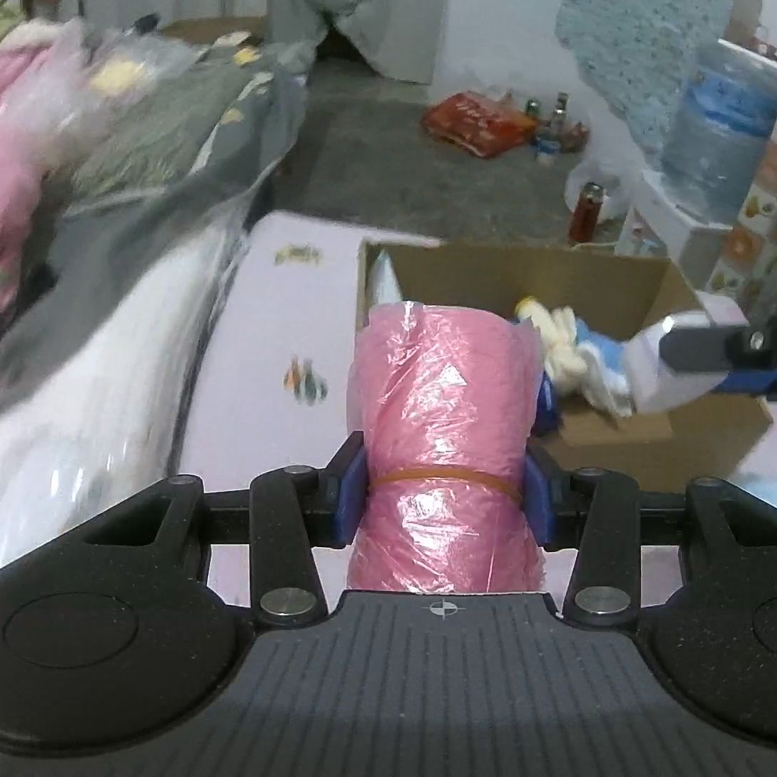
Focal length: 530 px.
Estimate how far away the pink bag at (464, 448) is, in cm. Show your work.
Physical span ≈ 4.0 cm
Edge pixels: (365, 447), (523, 449)
Span in pixels = √((523 - 365)² + (449 - 447)²) = 158 px
Distance = focal length × physical span / span in pixels = 530 × 4.0 / 158 = 13.4 cm
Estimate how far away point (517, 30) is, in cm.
221.7
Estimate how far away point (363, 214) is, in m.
1.56
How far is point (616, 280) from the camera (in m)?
0.49
